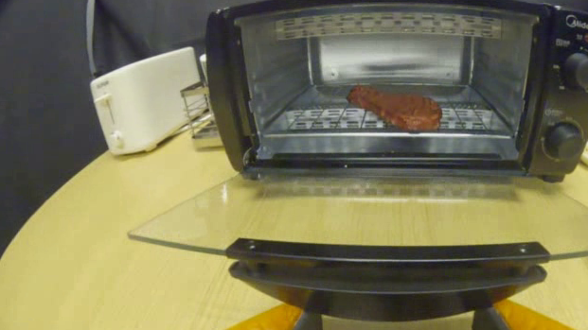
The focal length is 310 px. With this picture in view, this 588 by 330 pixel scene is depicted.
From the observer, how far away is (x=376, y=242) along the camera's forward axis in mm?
206

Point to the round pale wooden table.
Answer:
(71, 281)

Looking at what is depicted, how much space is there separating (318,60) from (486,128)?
0.854 feet

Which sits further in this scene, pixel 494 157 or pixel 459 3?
pixel 494 157

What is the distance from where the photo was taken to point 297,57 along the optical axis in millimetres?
373

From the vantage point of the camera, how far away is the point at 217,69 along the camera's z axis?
255 mm

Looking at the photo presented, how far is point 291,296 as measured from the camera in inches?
4.33

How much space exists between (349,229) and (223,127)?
157 mm

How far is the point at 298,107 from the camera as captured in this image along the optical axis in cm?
35.0

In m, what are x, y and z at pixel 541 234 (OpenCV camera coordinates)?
(0.181, 0.060, 0.167)

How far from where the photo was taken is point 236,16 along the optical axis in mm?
233

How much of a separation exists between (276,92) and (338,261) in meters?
0.263

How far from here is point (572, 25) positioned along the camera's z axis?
5.31 inches

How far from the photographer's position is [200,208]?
11.56 inches

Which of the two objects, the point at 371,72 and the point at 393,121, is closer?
the point at 393,121

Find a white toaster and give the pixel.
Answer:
(144, 97)

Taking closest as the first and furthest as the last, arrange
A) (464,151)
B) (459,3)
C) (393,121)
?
(459,3) < (464,151) < (393,121)

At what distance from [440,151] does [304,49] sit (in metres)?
0.251

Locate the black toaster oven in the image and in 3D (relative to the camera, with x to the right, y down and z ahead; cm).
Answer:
(407,84), at (15.0, -13.1, 39.0)

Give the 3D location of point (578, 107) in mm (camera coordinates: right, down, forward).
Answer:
(222, -62, 163)
